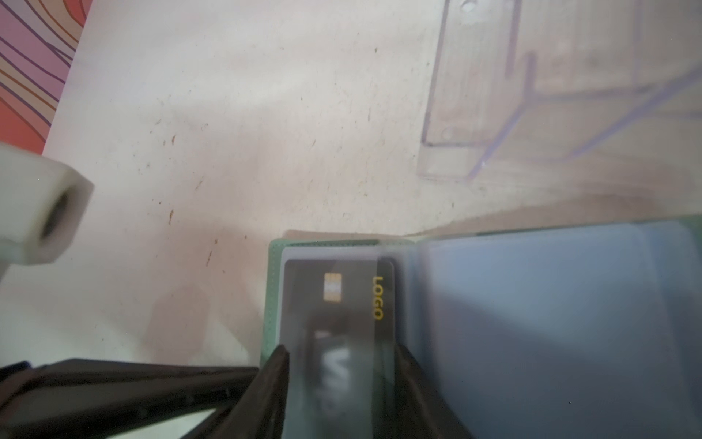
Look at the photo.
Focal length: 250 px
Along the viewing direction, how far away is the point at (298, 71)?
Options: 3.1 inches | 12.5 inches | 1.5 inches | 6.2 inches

6.2 inches

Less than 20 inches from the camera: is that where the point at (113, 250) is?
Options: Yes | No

Yes

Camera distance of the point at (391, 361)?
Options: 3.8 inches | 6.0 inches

3.8 inches

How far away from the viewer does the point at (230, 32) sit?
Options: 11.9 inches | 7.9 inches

7.9 inches

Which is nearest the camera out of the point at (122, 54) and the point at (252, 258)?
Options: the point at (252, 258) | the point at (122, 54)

the point at (252, 258)

